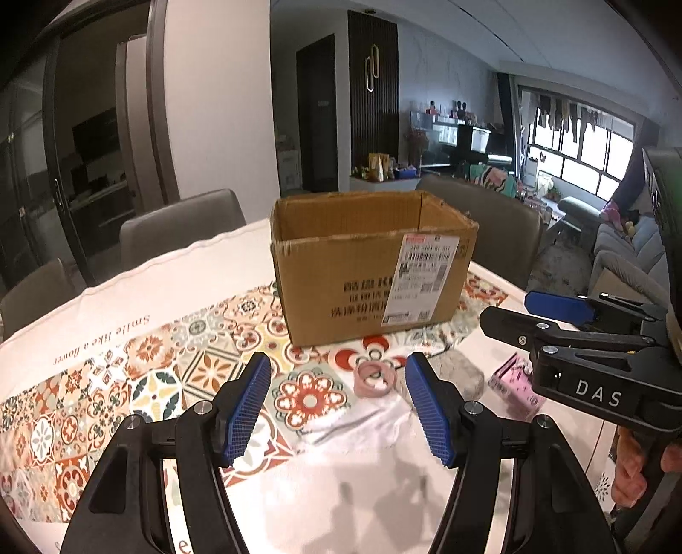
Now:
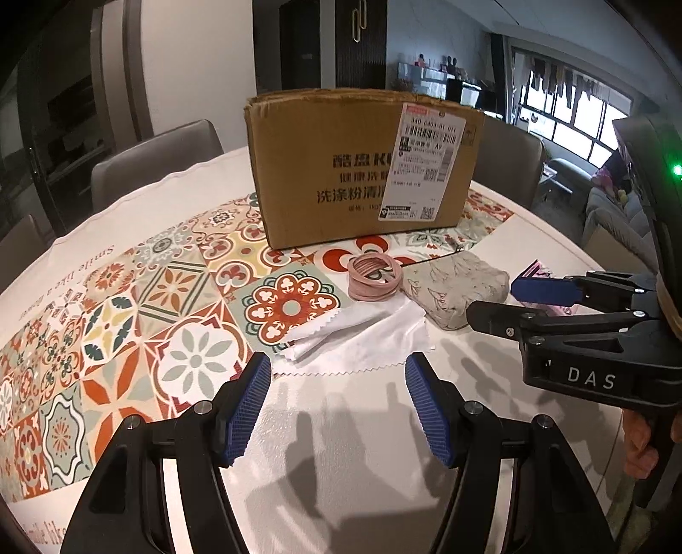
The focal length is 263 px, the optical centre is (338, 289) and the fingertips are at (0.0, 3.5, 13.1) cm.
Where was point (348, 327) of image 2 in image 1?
[353, 420]
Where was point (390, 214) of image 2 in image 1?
[391, 320]
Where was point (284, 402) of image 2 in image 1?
[303, 474]
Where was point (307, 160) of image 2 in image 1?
[322, 286]
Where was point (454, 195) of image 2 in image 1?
[448, 297]
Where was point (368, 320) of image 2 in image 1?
[369, 414]
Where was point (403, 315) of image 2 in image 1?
[394, 411]
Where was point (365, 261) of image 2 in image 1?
[368, 365]
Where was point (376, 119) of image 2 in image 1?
[380, 252]
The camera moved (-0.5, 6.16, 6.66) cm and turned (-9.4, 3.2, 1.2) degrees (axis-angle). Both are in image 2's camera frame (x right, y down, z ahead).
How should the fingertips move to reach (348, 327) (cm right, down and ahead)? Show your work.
Match in image 1: (353, 420)
Lens distortion: too large to triangulate
Estimated depth ≈ 17.9 cm
Right of the camera = (x - centre x) × depth / focal length = (348 - 338) × 17.9 / 263 = 0.7 cm
Down from the camera = (y - centre y) × depth / focal length = (327 - 289) × 17.9 / 263 = 2.6 cm
From the fingertips = (right, down, depth) - fingertips = (0.7, 2.6, 17.9) - (0.0, 3.5, 13.1) = (0.7, -0.9, 4.8) cm
Would the fingertips close on that exact spot? no
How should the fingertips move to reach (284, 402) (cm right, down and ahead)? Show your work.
Match in image 1: (303, 474)
Lens distortion: too large to triangulate
Estimated depth ≈ 15.8 cm
Right of the camera ≈ -3.5 cm
Down from the camera ≈ 7.4 cm
From the fingertips = (right, down, depth) - fingertips = (-3.5, 7.4, 15.8) - (0.0, 3.5, 13.1) = (-3.5, 3.9, 2.7) cm
Would the fingertips close on that exact spot? no
